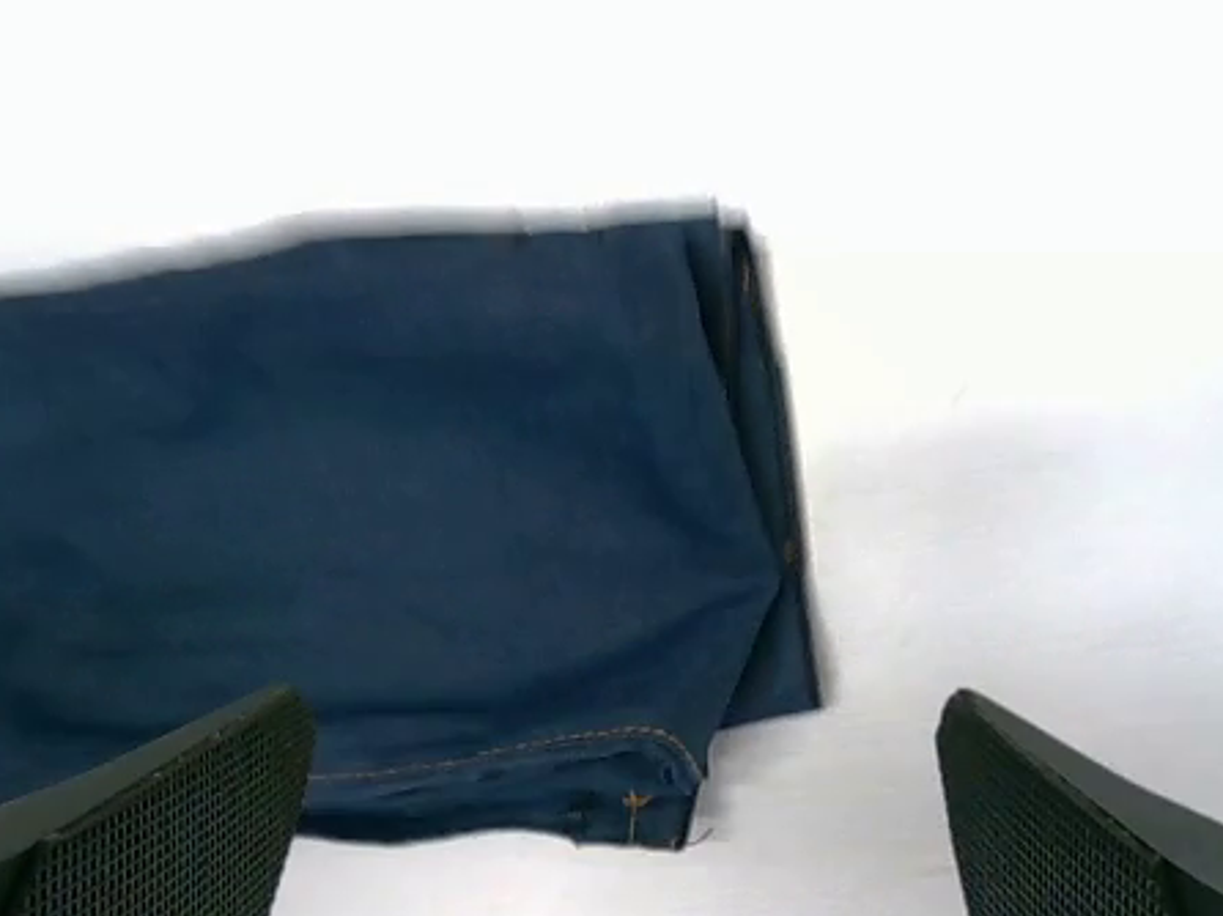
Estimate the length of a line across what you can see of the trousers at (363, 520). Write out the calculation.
Actual size ≈ 21.7 cm
Opposite edges: (341, 235), (389, 842)
Apparent size = √((389 - 341)² + (842 - 235)²) = 609 px
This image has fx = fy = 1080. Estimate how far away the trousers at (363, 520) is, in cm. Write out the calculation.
Depth = focal length · actual size / apparent size = 1080 · 21.7 / 609 = 38.5 cm
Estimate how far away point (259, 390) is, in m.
0.388
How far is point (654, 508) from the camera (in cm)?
35.3
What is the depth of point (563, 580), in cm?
36.8
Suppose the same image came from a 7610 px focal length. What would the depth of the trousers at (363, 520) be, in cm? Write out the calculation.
Depth = focal length · actual size / apparent size = 7610 · 21.7 / 609 = 271.2 cm
